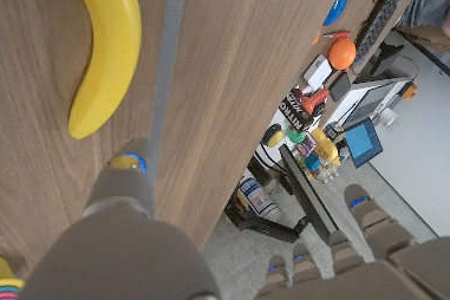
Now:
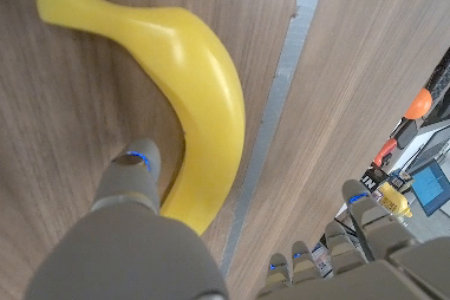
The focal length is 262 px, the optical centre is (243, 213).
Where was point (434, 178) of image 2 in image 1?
[366, 135]
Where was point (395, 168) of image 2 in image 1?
[331, 121]
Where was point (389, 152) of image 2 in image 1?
[322, 101]
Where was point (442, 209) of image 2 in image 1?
[370, 163]
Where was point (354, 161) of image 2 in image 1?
[266, 88]
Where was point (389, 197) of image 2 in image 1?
[323, 147]
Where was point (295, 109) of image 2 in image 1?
[195, 20]
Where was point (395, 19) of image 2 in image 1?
out of view
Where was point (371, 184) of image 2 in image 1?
[298, 124]
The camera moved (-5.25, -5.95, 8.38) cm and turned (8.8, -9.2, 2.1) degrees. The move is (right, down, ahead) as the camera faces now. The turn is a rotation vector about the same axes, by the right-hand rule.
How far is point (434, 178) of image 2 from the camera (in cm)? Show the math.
Match in image 1: (366, 135)
Lens distortion: small, but non-square pixels can throw off triangulation
Depth by eye ≈ 146.2 cm
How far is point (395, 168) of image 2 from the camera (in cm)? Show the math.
Match in image 1: (331, 121)
Lens distortion: small, but non-square pixels can throw off triangulation
Depth by eye ≈ 118.3 cm
